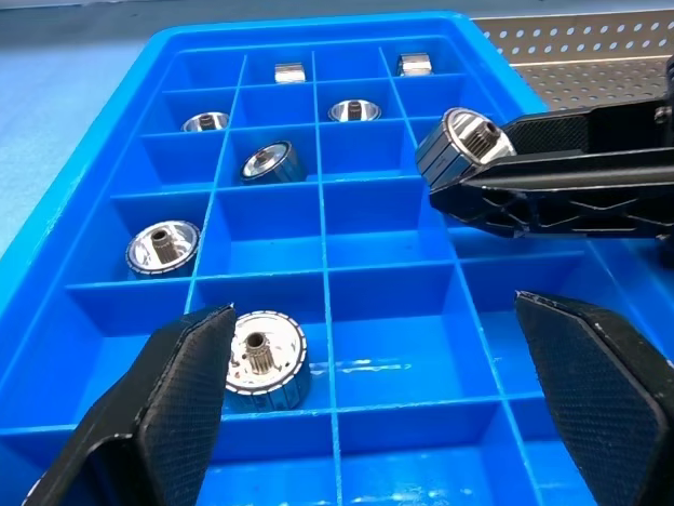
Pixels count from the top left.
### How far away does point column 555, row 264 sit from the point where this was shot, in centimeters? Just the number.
17

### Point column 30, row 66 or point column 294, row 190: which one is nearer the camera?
point column 294, row 190

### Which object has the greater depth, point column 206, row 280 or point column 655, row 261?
point column 206, row 280

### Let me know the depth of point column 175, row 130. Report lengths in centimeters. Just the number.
28

